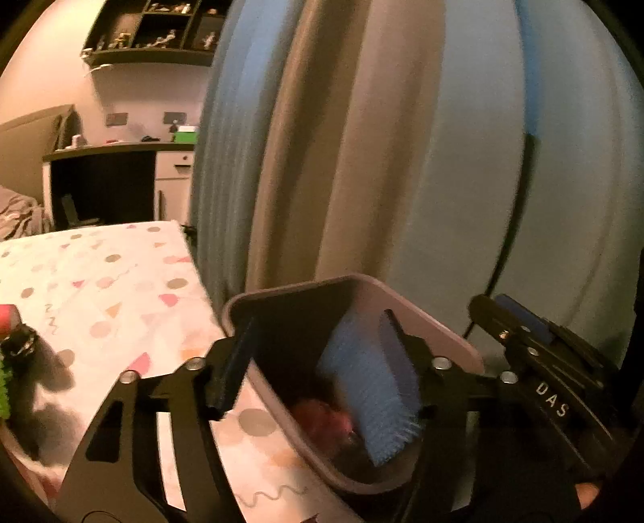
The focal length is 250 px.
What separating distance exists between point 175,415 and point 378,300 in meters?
0.323

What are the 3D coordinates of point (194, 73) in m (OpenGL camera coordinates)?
(-0.898, 1.317, -1.223)

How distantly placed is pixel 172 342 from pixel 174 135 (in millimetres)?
1563

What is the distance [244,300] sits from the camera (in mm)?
244

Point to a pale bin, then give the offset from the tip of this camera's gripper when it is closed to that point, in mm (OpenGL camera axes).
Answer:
[438,334], offset (152, -65, -147)

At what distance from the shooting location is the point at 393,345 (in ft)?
0.309

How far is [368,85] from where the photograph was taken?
270mm

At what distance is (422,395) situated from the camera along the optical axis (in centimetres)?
6.2

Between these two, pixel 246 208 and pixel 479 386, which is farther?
pixel 246 208

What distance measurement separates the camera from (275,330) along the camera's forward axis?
0.938 feet

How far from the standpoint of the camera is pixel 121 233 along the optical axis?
1.260 feet

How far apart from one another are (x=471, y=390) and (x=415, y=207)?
0.270 m

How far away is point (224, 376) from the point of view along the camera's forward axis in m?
0.070

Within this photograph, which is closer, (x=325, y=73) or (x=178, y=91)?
(x=325, y=73)

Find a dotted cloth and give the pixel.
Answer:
(100, 289)

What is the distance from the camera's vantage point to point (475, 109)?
0.662ft

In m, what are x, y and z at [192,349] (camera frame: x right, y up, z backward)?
(-0.129, -0.094, -0.213)

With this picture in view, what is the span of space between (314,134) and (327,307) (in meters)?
0.267

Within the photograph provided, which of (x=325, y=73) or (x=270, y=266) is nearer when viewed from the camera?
(x=325, y=73)
